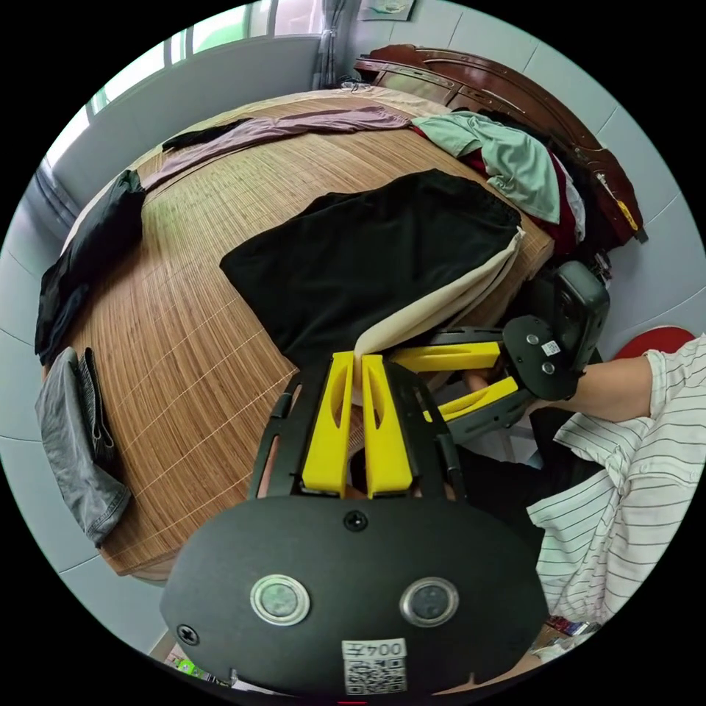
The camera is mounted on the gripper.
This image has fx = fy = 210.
Q1. Say whether the spot at (x=293, y=427) is located less than 20 centimetres from the camera that shot this.
A1. yep

Q2. I'd like the distance from the camera to the spot at (x=299, y=463).
A2. about 6.5 centimetres

Q3. Depth-wise, which is further back, the spot at (x=354, y=291) or the spot at (x=296, y=415)?
A3. the spot at (x=354, y=291)

Q4. depth from camera for the spot at (x=349, y=226)
A4. about 27.3 centimetres

Q5. Report the depth value at the spot at (x=246, y=284).
A5. about 22.9 centimetres

